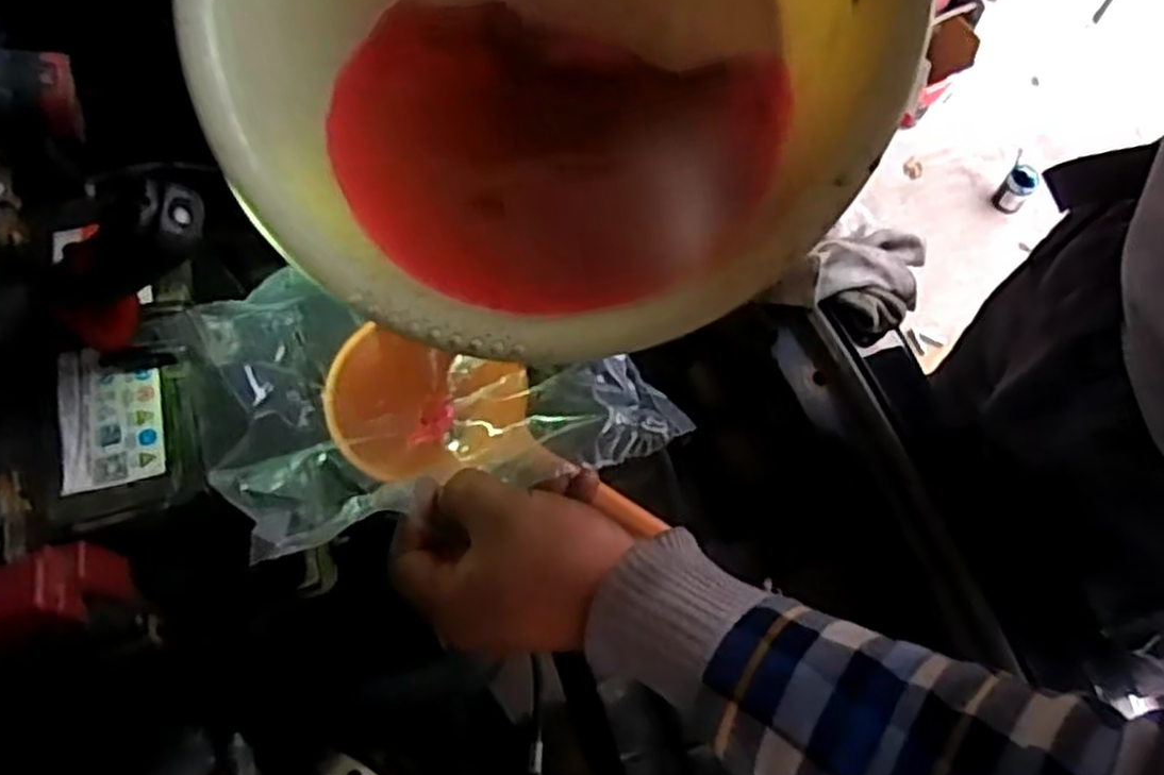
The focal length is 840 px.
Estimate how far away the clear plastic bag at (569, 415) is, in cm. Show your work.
Edges: (204, 474), (629, 360)
Actual size: about 23.5 cm
Size in pixels = sqrt((629 - 204)^2 + (474 - 360)^2) = 440 px
Distance from the camera = focal length * actual size / size in pixels = 840 * 23.5 / 440 = 44.9 cm
